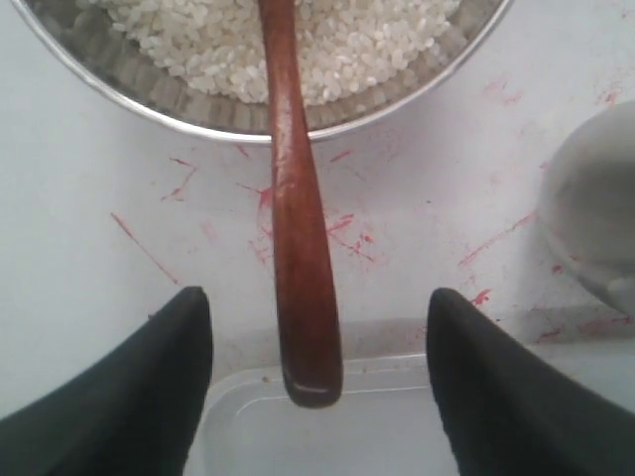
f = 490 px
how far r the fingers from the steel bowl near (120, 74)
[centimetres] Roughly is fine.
approximately 9 centimetres
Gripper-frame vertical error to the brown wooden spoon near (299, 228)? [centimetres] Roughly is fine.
3 centimetres up
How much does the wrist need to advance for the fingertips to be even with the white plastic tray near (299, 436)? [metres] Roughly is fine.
approximately 0.06 metres
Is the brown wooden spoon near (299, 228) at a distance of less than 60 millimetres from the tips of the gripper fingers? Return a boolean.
true
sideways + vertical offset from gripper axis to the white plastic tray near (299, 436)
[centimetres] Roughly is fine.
1 centimetre left, 9 centimetres down
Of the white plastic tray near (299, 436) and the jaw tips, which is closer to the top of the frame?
the jaw tips
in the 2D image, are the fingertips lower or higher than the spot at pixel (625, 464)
higher
